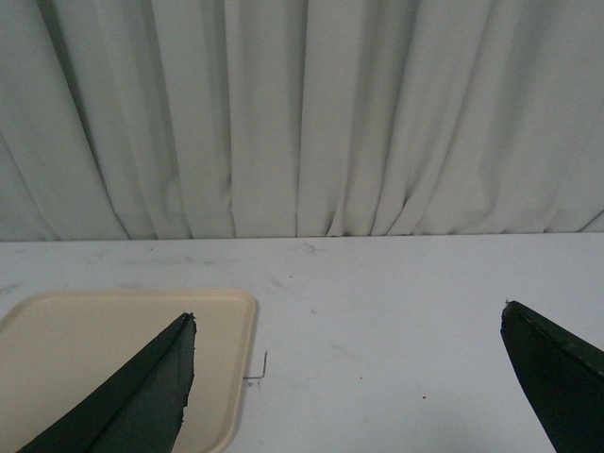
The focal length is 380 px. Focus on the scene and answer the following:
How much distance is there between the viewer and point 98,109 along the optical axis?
19.72 inches

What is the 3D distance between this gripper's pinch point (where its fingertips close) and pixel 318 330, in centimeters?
37.4

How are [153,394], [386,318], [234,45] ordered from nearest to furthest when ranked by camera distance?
[153,394], [234,45], [386,318]

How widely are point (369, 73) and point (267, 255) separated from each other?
30.6 centimetres

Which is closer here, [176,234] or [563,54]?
[563,54]

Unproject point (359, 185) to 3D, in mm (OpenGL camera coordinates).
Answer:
(87, 70, -577)

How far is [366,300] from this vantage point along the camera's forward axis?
1.670ft

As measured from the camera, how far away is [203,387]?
38.8 cm

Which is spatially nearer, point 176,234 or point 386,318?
point 386,318

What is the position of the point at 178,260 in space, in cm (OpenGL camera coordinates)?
(-19.6, -4.6, -59.5)

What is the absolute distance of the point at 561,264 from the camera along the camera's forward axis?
1.884ft

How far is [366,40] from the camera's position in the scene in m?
0.456

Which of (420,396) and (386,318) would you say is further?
(386,318)

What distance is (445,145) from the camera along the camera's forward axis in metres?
0.529

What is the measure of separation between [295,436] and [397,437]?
3.69 inches

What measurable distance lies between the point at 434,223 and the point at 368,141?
0.197 meters

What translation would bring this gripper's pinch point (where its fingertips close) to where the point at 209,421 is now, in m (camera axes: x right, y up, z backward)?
(-0.096, -0.159, -0.254)

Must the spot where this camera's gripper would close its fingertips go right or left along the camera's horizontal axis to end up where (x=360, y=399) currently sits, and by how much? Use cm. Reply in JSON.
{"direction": "right", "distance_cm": 5.1}

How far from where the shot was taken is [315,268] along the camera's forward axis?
572mm

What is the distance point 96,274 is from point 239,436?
1.175 ft

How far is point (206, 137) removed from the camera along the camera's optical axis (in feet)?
1.679

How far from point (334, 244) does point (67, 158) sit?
42.2cm

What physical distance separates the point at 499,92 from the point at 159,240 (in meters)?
0.570

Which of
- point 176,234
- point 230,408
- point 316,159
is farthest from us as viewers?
point 176,234

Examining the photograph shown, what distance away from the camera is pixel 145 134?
19.95 inches

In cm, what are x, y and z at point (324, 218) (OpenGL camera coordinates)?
(3.5, 2.0, -61.5)

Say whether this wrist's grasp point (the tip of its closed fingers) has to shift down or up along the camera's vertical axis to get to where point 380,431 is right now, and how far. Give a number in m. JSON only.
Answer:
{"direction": "down", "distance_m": 0.165}
